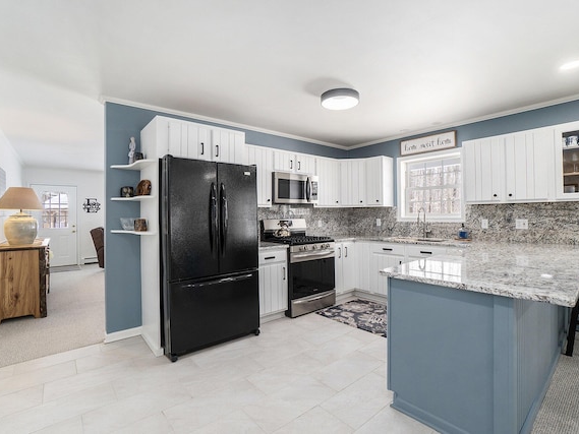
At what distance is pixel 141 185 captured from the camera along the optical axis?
3114mm

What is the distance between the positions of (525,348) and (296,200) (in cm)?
312

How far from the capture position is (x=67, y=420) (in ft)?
6.55

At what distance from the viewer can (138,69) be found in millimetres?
2632

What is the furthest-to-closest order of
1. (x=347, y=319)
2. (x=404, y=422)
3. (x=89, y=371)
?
(x=347, y=319)
(x=89, y=371)
(x=404, y=422)

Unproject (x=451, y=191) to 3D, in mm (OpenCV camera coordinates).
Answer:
(2311, -364, 4357)

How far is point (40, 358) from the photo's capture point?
290 centimetres

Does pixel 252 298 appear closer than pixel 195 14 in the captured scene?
No

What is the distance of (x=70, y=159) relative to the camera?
6801 millimetres

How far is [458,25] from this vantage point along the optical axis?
79.1 inches

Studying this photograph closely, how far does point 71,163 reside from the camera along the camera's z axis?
7290 mm

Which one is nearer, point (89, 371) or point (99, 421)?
point (99, 421)

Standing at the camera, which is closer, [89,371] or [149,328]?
[89,371]

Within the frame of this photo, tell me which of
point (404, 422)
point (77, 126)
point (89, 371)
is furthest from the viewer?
point (77, 126)

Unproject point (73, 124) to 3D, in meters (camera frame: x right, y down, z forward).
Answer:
(-2.96, -1.27, 4.33)

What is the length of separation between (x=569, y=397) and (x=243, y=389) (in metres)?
2.26

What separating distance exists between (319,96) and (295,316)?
2.59 metres

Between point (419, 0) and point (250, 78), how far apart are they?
4.97ft

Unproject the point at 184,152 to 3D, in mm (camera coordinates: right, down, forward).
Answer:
(-1026, -630, 3064)

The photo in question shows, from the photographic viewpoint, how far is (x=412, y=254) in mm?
3949

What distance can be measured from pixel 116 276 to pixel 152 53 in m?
2.23

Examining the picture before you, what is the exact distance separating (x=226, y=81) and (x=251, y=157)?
124 cm

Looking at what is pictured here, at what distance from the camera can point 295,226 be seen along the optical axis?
463cm
